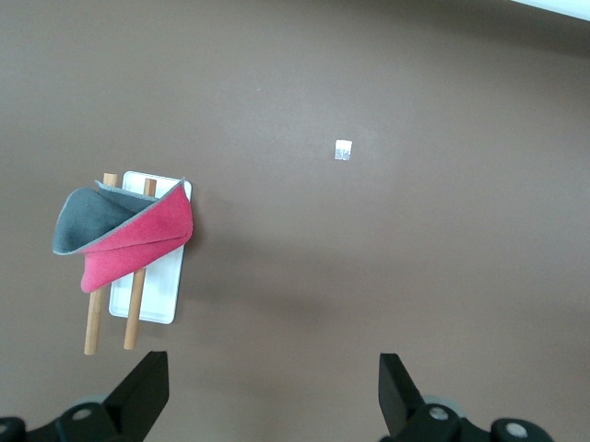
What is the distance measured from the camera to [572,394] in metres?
0.64

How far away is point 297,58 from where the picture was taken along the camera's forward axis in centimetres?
55.5

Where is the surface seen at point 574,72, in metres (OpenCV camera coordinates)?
(0.446, -0.246, 0.571)

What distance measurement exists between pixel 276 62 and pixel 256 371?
1.687 ft

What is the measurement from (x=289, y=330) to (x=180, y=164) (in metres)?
0.33

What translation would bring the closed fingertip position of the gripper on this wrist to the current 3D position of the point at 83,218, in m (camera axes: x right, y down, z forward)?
(-0.250, -0.070, 0.266)

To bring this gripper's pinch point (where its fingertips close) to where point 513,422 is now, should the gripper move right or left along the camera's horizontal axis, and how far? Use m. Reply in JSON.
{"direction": "right", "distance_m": 0.071}

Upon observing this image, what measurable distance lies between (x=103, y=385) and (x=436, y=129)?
2.326 ft

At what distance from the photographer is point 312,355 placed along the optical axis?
24.32 inches

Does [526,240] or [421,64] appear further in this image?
[526,240]

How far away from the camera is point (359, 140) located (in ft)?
1.88

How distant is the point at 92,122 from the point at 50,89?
0.259 feet

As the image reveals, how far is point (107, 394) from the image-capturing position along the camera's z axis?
24.18 inches

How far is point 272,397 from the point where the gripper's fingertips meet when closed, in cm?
52.1

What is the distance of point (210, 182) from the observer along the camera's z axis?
22.63 inches

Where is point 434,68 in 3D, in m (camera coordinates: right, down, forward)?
(0.217, -0.249, 0.563)

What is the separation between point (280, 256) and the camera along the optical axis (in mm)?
594

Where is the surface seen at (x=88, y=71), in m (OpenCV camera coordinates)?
(-0.324, -0.238, 0.547)

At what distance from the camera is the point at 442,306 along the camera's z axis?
2.015ft

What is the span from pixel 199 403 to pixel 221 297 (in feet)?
0.65

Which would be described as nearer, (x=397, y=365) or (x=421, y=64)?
(x=397, y=365)

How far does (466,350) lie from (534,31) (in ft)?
1.76

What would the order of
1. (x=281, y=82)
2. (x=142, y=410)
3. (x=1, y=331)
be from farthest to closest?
(x=1, y=331) > (x=281, y=82) > (x=142, y=410)

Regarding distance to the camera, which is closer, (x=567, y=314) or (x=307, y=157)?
(x=307, y=157)

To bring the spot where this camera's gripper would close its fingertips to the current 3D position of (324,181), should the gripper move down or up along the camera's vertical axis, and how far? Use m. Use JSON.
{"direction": "up", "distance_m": 0.132}

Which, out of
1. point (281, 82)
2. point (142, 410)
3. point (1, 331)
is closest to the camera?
point (142, 410)

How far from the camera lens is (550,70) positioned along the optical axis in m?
0.57
